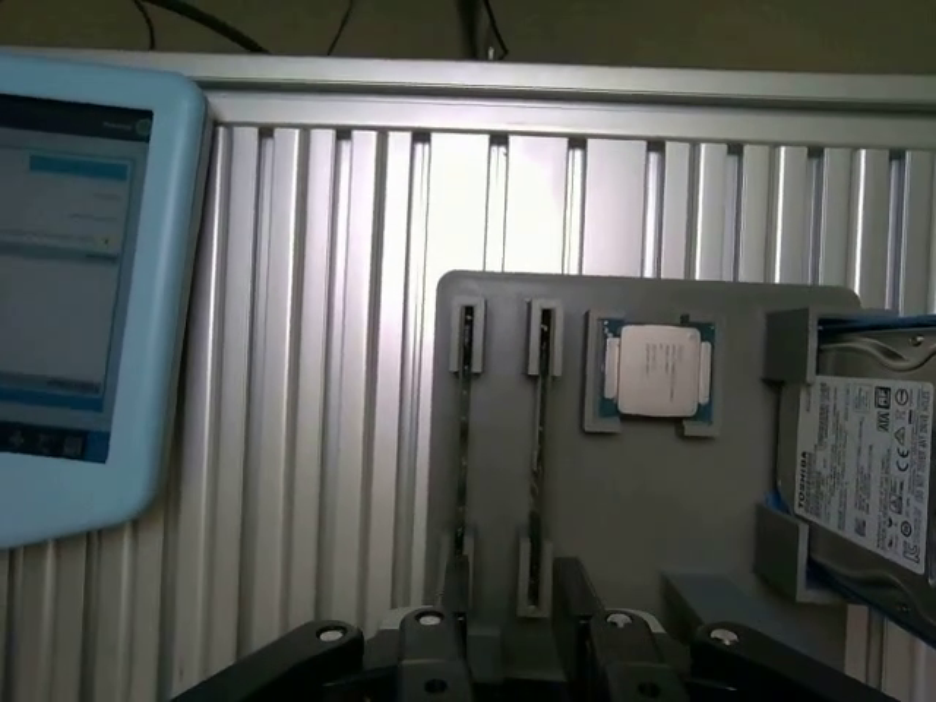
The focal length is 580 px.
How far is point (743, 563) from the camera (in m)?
0.280
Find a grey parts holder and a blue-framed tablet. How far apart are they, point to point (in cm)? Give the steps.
Grey parts holder: pixel (645, 497), depth ~ 28.1 cm
Blue-framed tablet: pixel (103, 142), depth ~ 26.4 cm
Offset across the image ~ 30.7 cm
Depth offset = 28.1 - 26.4 = 1.7 cm
Distance = sqrt(offset across the image**2 + depth offset**2) = sqrt(30.7**2 + 1.7**2) = 30.7 cm
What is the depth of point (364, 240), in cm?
29.4
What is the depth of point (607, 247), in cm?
29.0
